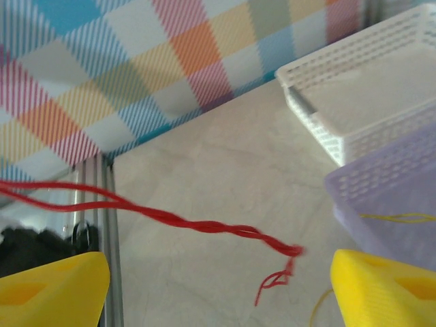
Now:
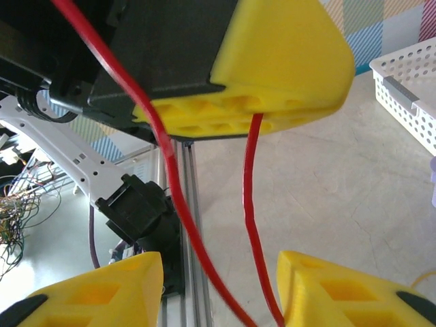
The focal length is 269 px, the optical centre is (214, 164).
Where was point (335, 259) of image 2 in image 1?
[249, 284]
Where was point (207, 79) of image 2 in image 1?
moved
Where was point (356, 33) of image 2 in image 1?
[267, 37]
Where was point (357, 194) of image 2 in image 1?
[271, 210]
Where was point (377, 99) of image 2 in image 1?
[289, 106]
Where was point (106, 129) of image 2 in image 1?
[9, 157]
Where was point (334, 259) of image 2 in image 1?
[248, 285]
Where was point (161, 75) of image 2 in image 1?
moved
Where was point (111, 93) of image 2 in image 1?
moved
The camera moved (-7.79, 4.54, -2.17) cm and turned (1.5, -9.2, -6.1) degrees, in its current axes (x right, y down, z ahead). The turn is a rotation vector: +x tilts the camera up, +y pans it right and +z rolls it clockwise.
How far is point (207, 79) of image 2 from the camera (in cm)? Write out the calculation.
Match in image 1: it moved, so can't triangulate
Depth by eye ≈ 5.9 cm
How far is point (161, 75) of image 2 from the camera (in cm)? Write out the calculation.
Match in image 1: it moved, so can't triangulate
Depth by eye ≈ 6.4 cm
